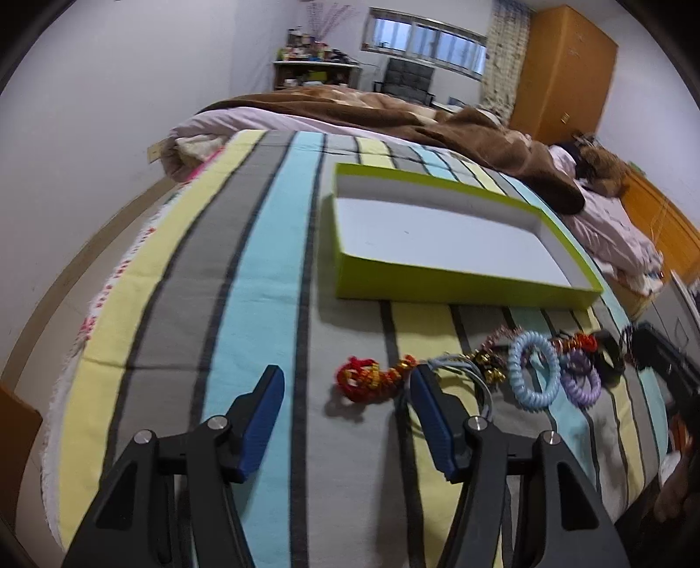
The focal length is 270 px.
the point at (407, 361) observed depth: 13.4 centimetres
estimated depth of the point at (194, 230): 19.3 centimetres
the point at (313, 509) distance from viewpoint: 9.0 centimetres
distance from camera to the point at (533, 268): 23.4 centimetres
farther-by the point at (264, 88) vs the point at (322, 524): 161.1 centimetres
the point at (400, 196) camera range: 26.8 centimetres
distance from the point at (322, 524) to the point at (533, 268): 28.8 centimetres
